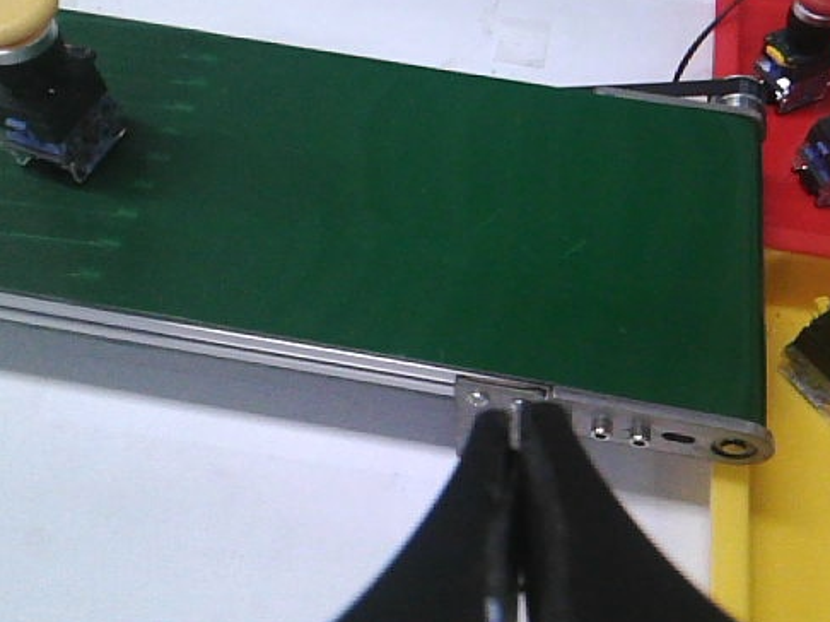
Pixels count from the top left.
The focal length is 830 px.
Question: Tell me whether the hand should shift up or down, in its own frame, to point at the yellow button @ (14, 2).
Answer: up

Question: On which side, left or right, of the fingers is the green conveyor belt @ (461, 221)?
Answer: left

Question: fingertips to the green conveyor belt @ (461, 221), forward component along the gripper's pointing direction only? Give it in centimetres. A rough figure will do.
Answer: 22 cm

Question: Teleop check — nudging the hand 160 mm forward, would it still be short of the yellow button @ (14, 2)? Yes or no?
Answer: yes

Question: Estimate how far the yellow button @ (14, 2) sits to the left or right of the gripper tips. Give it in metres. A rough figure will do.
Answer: left: 0.17 m

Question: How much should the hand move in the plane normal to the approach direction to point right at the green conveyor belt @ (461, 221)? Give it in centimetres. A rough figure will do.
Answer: left: 2 cm / down: 4 cm

